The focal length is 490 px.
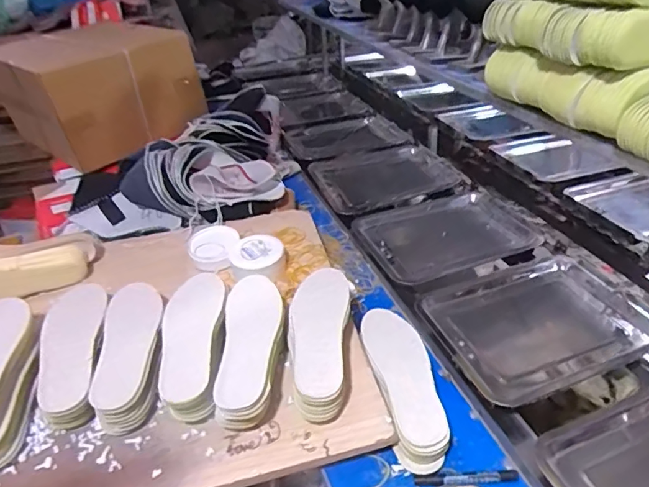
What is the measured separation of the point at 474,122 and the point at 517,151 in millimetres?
200

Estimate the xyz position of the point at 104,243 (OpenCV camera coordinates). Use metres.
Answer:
(-0.489, 0.001, 1.106)

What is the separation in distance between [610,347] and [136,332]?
75.4 cm

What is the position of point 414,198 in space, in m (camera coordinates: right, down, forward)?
(0.229, -0.114, 1.225)

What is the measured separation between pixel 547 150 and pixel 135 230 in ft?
3.959

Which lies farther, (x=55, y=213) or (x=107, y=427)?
(x=55, y=213)

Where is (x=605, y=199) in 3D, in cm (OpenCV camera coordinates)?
(71.0, -11.1, 119.5)

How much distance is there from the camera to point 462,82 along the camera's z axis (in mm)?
919

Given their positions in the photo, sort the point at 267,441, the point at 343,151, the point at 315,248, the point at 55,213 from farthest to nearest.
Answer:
the point at 343,151, the point at 55,213, the point at 315,248, the point at 267,441

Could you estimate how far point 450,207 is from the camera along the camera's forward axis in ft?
3.860

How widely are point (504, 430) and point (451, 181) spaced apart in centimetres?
70.8

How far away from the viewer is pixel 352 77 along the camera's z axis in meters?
2.138

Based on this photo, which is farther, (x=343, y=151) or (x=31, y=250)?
(x=343, y=151)

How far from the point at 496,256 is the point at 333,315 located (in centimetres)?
42.4

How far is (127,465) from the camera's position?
66.2 cm

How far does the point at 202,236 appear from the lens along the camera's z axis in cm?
102.2

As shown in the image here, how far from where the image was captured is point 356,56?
2.386 m

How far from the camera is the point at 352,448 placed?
66.1cm

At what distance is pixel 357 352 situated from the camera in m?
0.793

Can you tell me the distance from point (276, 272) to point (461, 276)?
0.363 metres

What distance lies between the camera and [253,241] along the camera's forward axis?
96.7cm

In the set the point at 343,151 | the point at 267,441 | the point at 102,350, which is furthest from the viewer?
the point at 343,151

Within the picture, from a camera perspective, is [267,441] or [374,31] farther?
[374,31]
